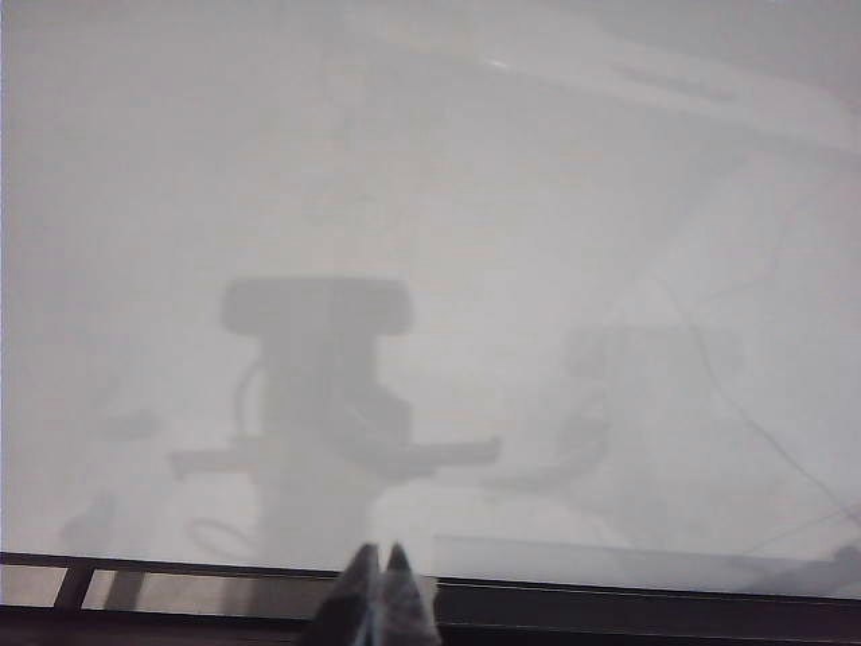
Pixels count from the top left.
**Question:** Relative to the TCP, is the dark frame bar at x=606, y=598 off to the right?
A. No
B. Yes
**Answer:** B.

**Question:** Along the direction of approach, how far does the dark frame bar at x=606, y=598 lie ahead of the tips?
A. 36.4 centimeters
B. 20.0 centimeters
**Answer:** B.

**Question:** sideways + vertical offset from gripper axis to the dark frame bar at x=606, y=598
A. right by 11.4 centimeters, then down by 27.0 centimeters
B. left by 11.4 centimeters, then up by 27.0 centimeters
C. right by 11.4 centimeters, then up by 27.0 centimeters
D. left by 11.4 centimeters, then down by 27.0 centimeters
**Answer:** A.

